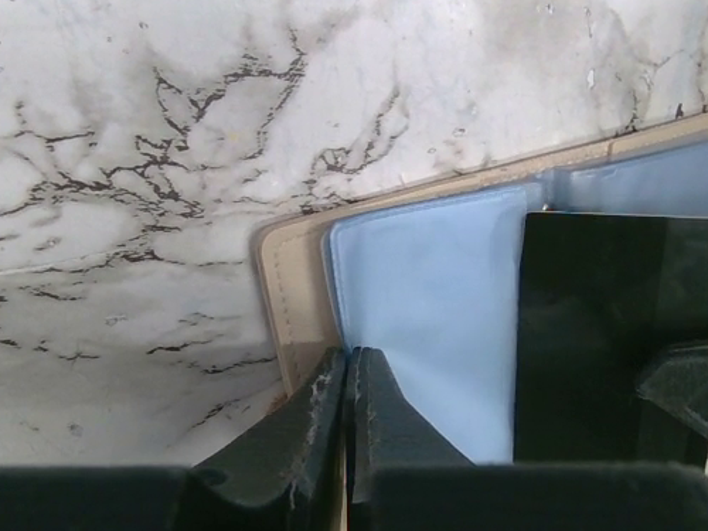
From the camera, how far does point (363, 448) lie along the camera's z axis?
0.084 metres

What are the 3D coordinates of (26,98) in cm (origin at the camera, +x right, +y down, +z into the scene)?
(-5.8, -3.0, 11.2)

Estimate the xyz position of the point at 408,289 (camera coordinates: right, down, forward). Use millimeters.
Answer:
(14, 6, 155)

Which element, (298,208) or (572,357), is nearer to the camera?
(298,208)

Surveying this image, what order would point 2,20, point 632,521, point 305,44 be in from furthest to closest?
point 305,44, point 2,20, point 632,521

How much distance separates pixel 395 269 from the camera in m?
0.152

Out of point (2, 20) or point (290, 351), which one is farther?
point (290, 351)

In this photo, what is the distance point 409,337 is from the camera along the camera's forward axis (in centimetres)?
15.9

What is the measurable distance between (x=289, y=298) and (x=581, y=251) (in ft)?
0.261

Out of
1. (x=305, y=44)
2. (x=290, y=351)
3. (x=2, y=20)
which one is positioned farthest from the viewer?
(x=290, y=351)

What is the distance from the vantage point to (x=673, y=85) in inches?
6.94

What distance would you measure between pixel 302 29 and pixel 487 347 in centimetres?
9.7

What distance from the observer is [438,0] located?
138mm

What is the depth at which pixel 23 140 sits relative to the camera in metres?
0.114

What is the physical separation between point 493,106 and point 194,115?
0.073 metres

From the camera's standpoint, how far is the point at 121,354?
5.28 inches

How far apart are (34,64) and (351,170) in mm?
66

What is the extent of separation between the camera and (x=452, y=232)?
0.156 meters

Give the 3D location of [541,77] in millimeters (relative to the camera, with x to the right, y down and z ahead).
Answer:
(48, -48, 156)

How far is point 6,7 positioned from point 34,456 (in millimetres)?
89

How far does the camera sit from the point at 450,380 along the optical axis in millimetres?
169

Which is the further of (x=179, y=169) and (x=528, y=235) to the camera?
(x=528, y=235)

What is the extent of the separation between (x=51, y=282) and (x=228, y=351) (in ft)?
0.133
